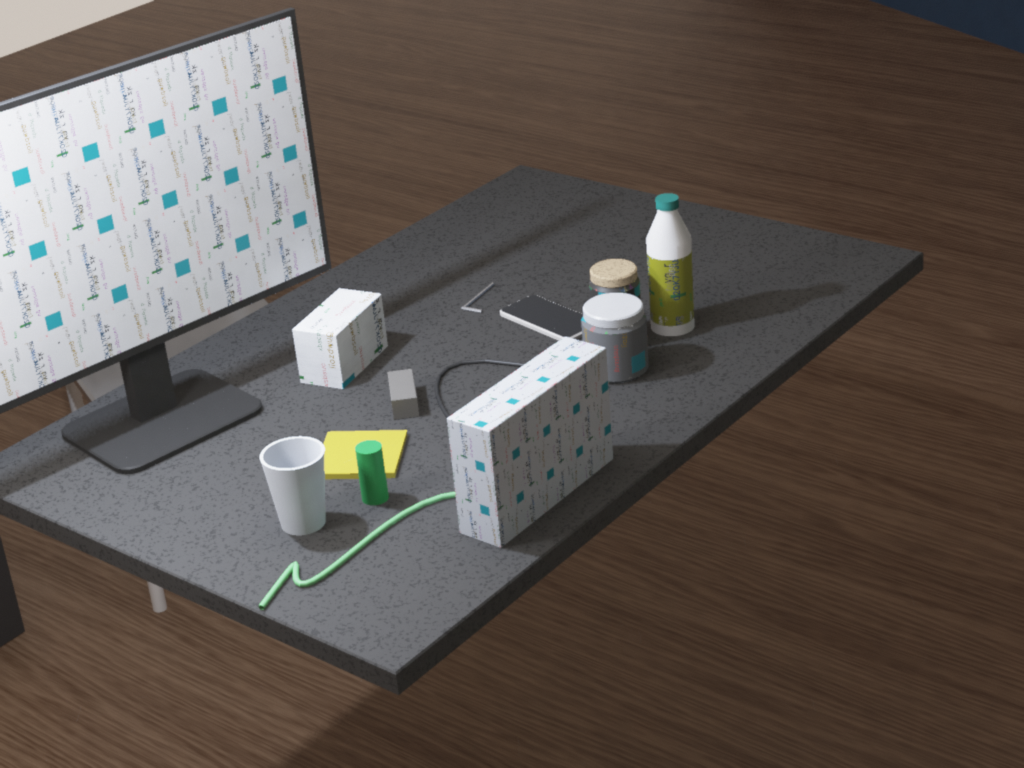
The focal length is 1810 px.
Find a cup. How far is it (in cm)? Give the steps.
Position in the image: (297, 483)
Opposite edges: (292, 437), (293, 534)
Span in the image = √((293 − 292)² + (534 − 437)²) = 97 px
Physical span ≈ 11.1 cm
Distance = focal length × physical span ÷ span in the image = 1810 × 11.1 ÷ 97 = 207.1 cm
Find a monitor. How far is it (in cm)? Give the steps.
Position in the image: (154, 228)
Opposite edges: (126, 61), (181, 451)
Span in the image = √((181 − 126)² + (451 − 61)²) = 394 px
Physical span ≈ 48.3 cm
Distance = focal length × physical span ÷ span in the image = 1810 × 48.3 ÷ 394 = 221.9 cm
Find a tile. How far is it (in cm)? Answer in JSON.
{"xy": [346, 458], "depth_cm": 219.8}
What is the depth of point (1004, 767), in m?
3.010
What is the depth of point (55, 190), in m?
2.115
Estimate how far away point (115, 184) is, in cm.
216.9
